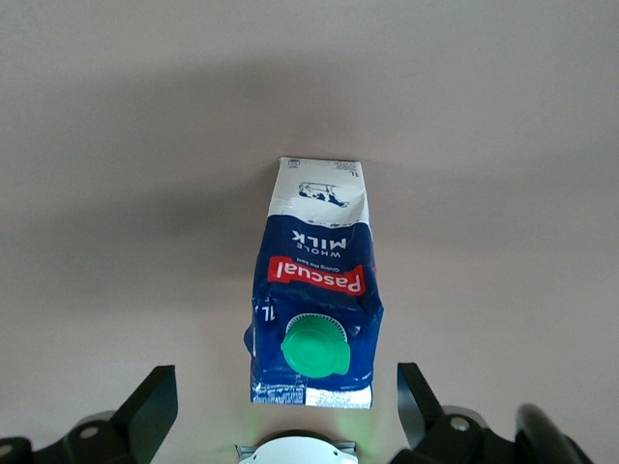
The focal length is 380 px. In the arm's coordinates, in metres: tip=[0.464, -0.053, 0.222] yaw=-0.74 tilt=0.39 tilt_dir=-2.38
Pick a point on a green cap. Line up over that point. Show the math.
Green cap: at (314, 347)
Going straight down, the gripper lands at: (291, 325)
Error right in the picture ≈ 0.012 m
Error up in the picture ≈ -0.008 m
Picture right, in the arm's axes = (cos(yaw), sin(yaw)) = (cos(-0.74), sin(-0.74)) = (0.738, -0.674)
Picture up, in the arm's axes = (-sin(yaw), cos(yaw)) = (0.674, 0.738)
Move = error right · picture right + error up · picture up = 0.012 · (0.738, -0.674) + (-0.008) · (0.674, 0.738) = (0.003, -0.014) m
New position = tip + move = (0.464, -0.053) + (0.003, -0.014) = (0.467, -0.067) m
Length of the move = √(0.003² + (-0.014)²) = 0.014 m
Lined up to begin with (within 0.02 m)? 0.014 < 0.02, so yes
